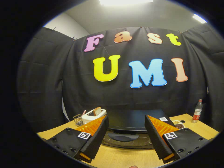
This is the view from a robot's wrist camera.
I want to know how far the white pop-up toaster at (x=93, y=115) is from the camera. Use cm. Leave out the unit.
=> 47.3
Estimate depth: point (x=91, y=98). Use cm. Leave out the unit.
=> 80.0
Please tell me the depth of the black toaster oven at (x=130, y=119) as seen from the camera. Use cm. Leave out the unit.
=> 30.0
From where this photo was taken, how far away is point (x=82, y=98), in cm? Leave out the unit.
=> 83.6
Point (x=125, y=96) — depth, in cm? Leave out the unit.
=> 69.3
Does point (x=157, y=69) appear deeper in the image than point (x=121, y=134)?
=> Yes.
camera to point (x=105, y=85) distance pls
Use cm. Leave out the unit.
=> 77.2
